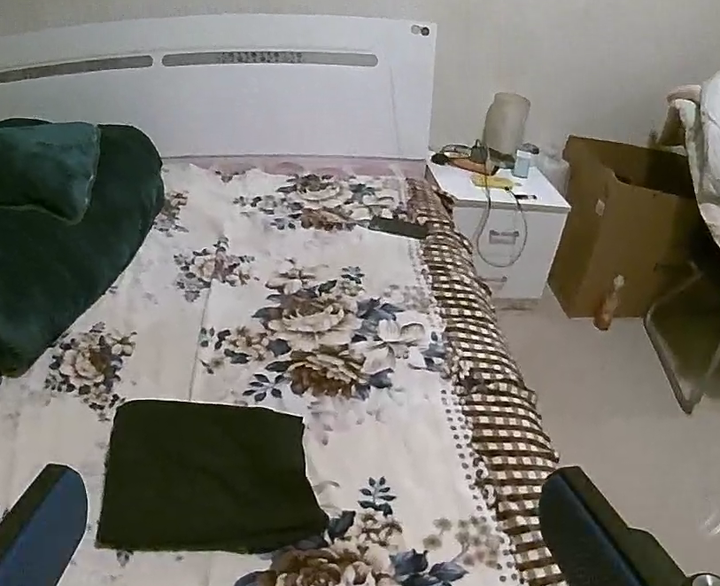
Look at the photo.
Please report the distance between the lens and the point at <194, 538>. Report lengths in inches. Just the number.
26.9
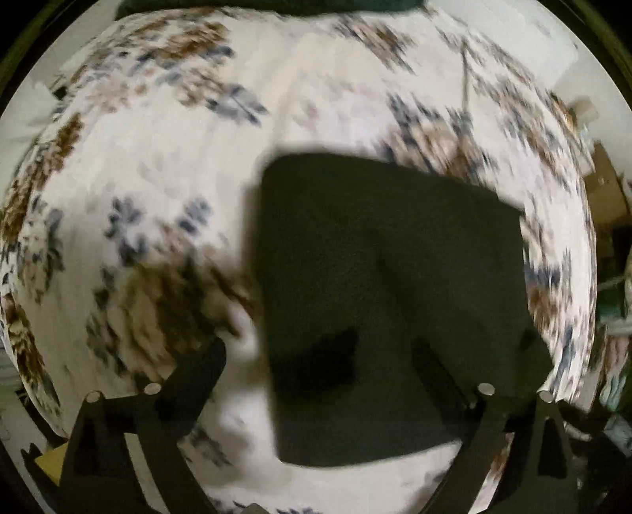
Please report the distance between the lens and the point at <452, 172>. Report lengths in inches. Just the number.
9.4
